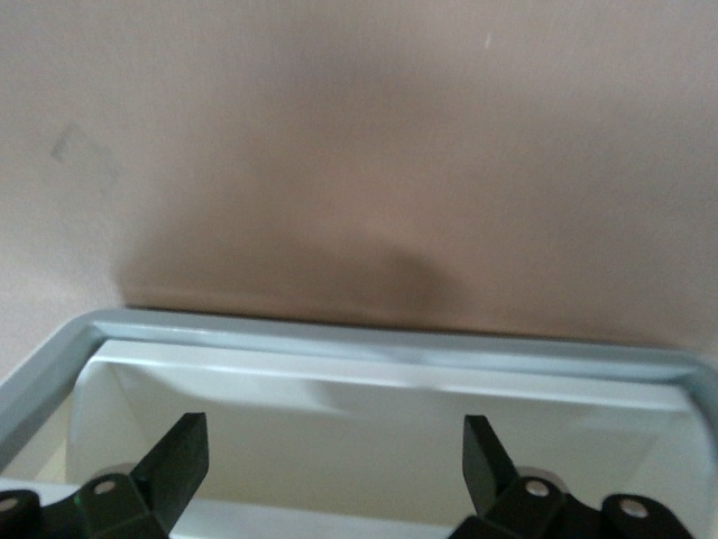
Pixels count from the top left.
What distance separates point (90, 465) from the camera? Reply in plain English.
The camera sees point (90, 465) at a depth of 195 millimetres.
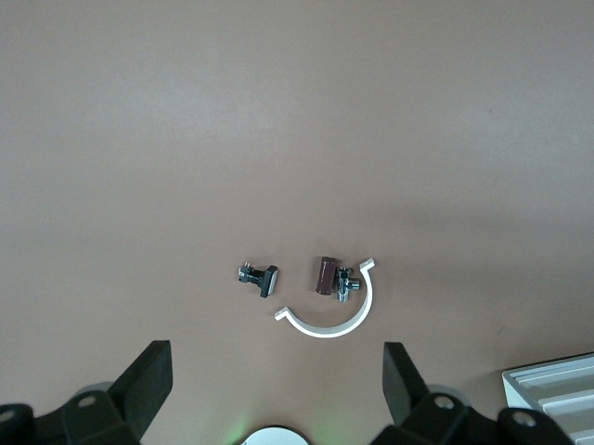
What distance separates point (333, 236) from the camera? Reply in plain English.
The camera sees point (333, 236) at a depth of 620 millimetres.
